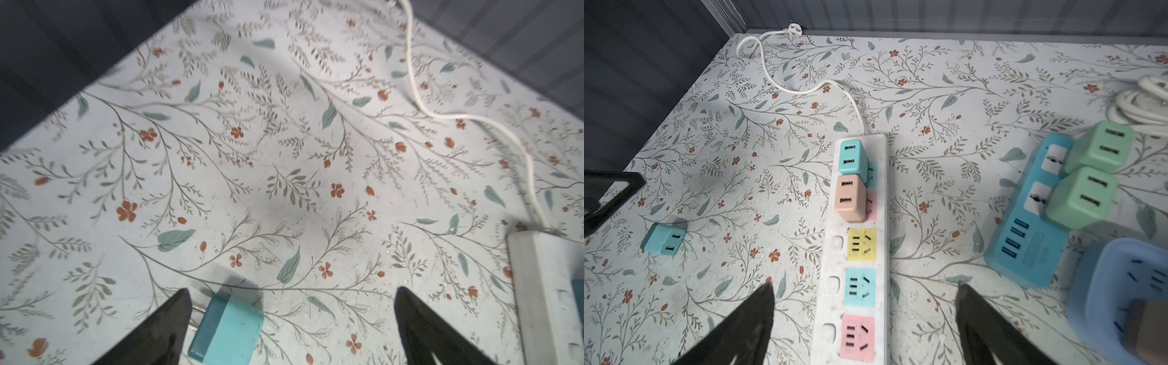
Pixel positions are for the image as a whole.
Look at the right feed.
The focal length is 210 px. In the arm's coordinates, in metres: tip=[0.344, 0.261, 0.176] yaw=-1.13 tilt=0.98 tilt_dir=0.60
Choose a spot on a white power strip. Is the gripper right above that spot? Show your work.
White power strip: at (882, 252)
Going straight down, the gripper lands at: (896, 294)
Error right in the picture ≈ -0.009 m
Error up in the picture ≈ 0.039 m
Picture right, in the arm's axes = (cos(yaw), sin(yaw)) = (cos(-1.13), sin(-1.13)) = (0.427, -0.904)
Picture up, in the arm's axes = (-sin(yaw), cos(yaw)) = (0.904, 0.427)
Move = error right × picture right + error up × picture up = -0.009 × (0.427, -0.904) + 0.039 × (0.904, 0.427) = (0.031, 0.025) m
New position = tip + move = (0.344, 0.261) + (0.031, 0.025) = (0.375, 0.286) m
Length of the move = √(0.031² + 0.025²) = 0.040 m
Lined up (within 0.02 m)? 0.040 ≥ 0.02, so no
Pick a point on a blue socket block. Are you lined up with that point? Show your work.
Blue socket block: at (1033, 221)
Going straight down, the gripper lands at: (896, 294)
Error right in the picture ≈ 0.145 m
Error up in the picture ≈ 0.060 m
Picture right, in the arm's axes = (cos(yaw), sin(yaw)) = (cos(-1.13), sin(-1.13)) = (0.427, -0.904)
Picture up, in the arm's axes = (-sin(yaw), cos(yaw)) = (0.904, 0.427)
Move = error right × picture right + error up × picture up = 0.145 × (0.427, -0.904) + 0.060 × (0.904, 0.427) = (0.116, -0.105) m
New position = tip + move = (0.344, 0.261) + (0.116, -0.105) = (0.460, 0.156) m
Length of the move = √(0.116² + (-0.105)²) = 0.156 m
Lined up (within 0.02 m)? 0.156 ≥ 0.02, so no
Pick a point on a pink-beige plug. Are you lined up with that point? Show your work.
Pink-beige plug: at (850, 196)
Going straight down, the gripper lands at: (896, 294)
Error right in the picture ≈ -0.034 m
Error up in the picture ≈ 0.086 m
Picture right, in the arm's axes = (cos(yaw), sin(yaw)) = (cos(-1.13), sin(-1.13)) = (0.427, -0.904)
Picture up, in the arm's axes = (-sin(yaw), cos(yaw)) = (0.904, 0.427)
Move = error right × picture right + error up × picture up = -0.034 × (0.427, -0.904) + 0.086 × (0.904, 0.427) = (0.063, 0.067) m
New position = tip + move = (0.344, 0.261) + (0.063, 0.067) = (0.407, 0.328) m
Length of the move = √(0.063² + 0.067²) = 0.092 m
Lined up (within 0.02 m)? 0.092 ≥ 0.02, so no
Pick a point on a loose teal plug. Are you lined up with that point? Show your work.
Loose teal plug: at (665, 244)
Going straight down, the gripper lands at: (896, 294)
Error right in the picture ≈ -0.348 m
Error up in the picture ≈ 0.068 m
Picture right, in the arm's axes = (cos(yaw), sin(yaw)) = (cos(-1.13), sin(-1.13)) = (0.427, -0.904)
Picture up, in the arm's axes = (-sin(yaw), cos(yaw)) = (0.904, 0.427)
Move = error right × picture right + error up × picture up = -0.348 × (0.427, -0.904) + 0.068 × (0.904, 0.427) = (-0.087, 0.344) m
New position = tip + move = (0.344, 0.261) + (-0.087, 0.344) = (0.257, 0.605) m
Length of the move = √((-0.087)² + 0.344²) = 0.355 m
Lined up (within 0.02 m)? 0.355 ≥ 0.02, so no
